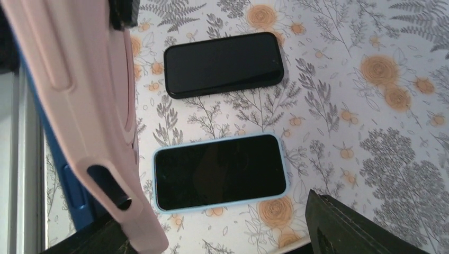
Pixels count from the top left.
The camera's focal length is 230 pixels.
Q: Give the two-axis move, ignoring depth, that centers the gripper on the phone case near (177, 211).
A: The offset is 58 millimeters to the left and 116 millimeters down.
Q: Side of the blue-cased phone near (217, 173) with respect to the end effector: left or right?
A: Going by the photo, left.
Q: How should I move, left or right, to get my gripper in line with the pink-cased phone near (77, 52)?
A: Left, that's it.
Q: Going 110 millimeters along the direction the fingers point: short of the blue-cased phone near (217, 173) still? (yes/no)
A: Yes.
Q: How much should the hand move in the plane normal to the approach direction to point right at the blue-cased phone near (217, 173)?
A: To line the gripper up with the blue-cased phone near (217, 173) in its own frame, it should move 15 millimeters to the left and 84 millimeters down.
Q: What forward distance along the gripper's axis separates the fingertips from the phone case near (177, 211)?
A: That'd be 112 millimeters.
